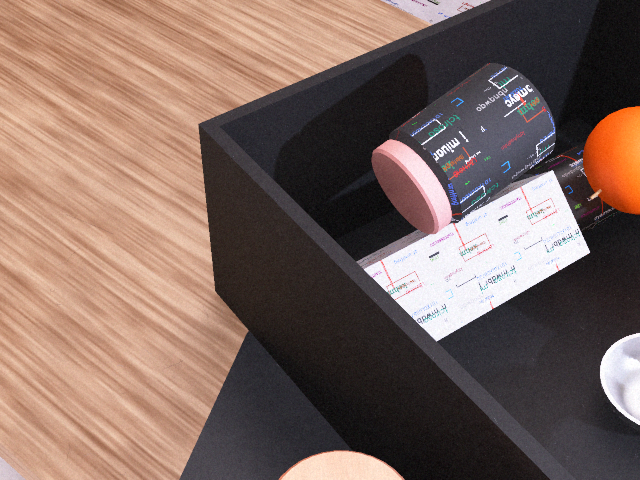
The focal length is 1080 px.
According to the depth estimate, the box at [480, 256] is 76.9 centimetres from the camera.
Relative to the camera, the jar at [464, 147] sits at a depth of 71.8 centimetres.
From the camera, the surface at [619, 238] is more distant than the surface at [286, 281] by 17.3 centimetres.
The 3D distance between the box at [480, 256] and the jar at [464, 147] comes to 9.1 centimetres.
